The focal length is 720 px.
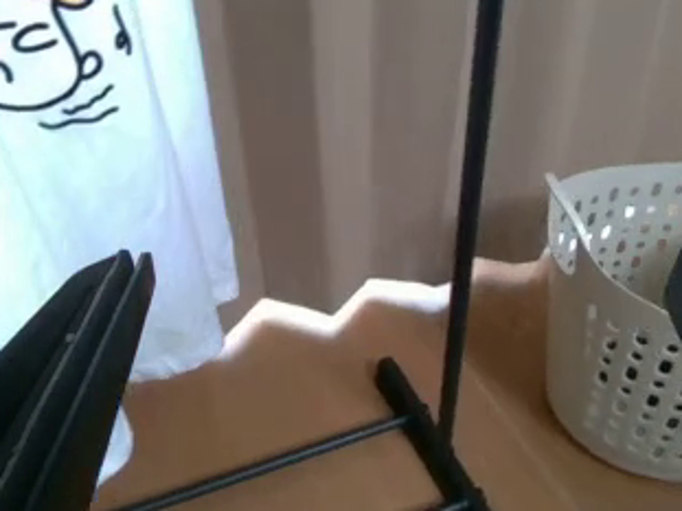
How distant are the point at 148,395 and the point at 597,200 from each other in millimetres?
767

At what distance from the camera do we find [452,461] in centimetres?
99.6

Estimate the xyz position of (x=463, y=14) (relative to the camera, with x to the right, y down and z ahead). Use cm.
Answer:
(17.5, -34.4, 104.4)

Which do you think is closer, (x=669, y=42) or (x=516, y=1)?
(x=516, y=1)

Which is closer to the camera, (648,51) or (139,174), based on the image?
(139,174)

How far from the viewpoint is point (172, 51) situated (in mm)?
680

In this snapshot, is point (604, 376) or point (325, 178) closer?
point (604, 376)

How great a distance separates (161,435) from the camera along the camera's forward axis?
109.4cm

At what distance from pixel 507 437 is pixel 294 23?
674 mm

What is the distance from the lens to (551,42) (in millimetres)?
1131

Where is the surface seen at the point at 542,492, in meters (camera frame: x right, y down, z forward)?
(0.287, 0.337, 0.994)

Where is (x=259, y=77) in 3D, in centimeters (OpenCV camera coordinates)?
(-11.4, -24.9, 102.8)

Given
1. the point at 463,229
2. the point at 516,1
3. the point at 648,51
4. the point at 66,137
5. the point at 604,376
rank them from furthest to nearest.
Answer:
the point at 648,51 → the point at 516,1 → the point at 604,376 → the point at 463,229 → the point at 66,137

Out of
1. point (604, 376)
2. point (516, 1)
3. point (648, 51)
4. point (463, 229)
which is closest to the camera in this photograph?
point (463, 229)

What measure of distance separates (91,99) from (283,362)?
72.3 cm

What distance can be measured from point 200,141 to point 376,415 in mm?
557

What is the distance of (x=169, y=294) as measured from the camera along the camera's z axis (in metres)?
0.71

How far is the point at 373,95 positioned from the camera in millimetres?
1110

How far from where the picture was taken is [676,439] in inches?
36.03

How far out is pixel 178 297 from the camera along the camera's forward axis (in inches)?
28.36

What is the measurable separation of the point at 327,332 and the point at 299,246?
173 millimetres

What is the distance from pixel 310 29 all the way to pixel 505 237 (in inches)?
22.48

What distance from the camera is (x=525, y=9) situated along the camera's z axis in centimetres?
108.2
